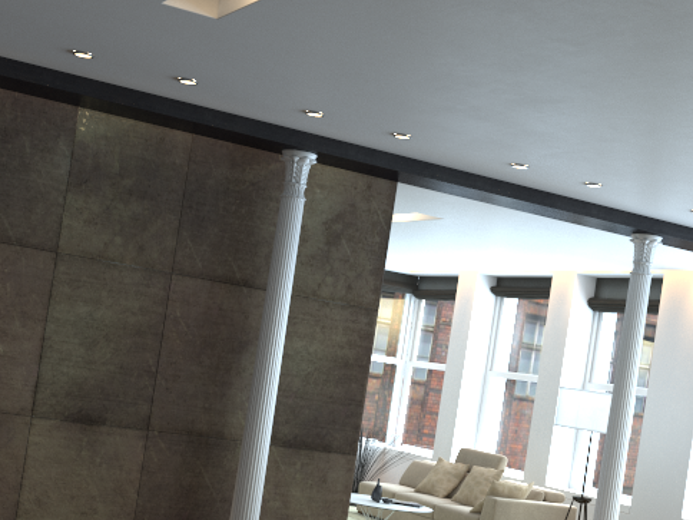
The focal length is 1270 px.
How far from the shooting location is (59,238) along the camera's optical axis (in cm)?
766

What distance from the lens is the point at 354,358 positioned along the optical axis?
341 inches

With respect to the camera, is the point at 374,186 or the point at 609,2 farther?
the point at 374,186

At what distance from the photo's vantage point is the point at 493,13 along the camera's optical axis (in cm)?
500

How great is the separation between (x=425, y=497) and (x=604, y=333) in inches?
106

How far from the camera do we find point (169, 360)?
8.00 meters

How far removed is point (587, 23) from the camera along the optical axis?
4.96 m

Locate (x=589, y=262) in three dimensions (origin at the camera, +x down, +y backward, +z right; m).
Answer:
(0.04, -12.74, 2.41)

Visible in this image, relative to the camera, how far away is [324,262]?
8546 millimetres

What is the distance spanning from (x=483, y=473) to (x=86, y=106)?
6.96 meters

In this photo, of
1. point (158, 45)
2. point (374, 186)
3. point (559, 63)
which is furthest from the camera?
point (374, 186)

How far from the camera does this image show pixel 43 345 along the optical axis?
25.0ft

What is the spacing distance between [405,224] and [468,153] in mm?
3900

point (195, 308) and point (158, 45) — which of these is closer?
point (158, 45)

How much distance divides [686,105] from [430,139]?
1998 millimetres

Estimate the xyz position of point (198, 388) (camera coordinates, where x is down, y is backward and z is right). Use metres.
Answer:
(0.83, -8.09, -0.95)

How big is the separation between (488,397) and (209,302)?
25.8ft

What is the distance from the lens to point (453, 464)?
1372 centimetres

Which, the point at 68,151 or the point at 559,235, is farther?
the point at 559,235

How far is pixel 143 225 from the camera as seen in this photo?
7.93 m

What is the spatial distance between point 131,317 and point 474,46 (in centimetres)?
328

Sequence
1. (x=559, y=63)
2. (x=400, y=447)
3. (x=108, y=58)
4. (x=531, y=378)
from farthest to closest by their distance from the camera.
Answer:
(x=400, y=447)
(x=531, y=378)
(x=108, y=58)
(x=559, y=63)

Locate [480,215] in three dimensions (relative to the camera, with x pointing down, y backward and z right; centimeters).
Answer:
(-36, -1055, 110)
